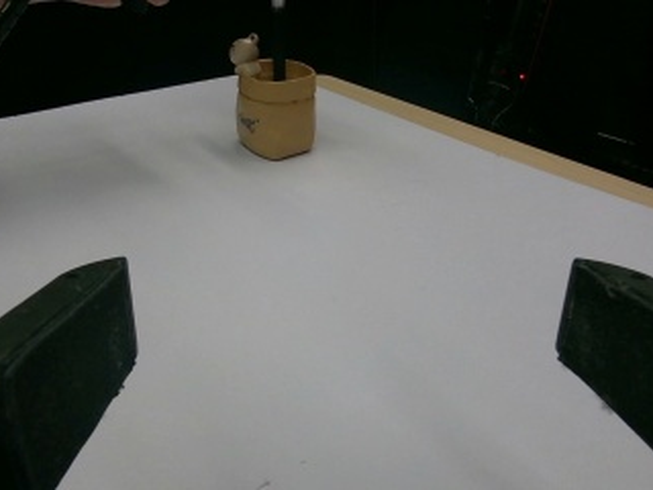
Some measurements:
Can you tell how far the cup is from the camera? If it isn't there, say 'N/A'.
Approx. 15.9 inches.
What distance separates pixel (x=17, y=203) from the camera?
Approx. 13.9 inches.
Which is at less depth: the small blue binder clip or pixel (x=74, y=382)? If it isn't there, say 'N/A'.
N/A
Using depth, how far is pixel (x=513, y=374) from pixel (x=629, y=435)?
Approx. 2.1 inches.
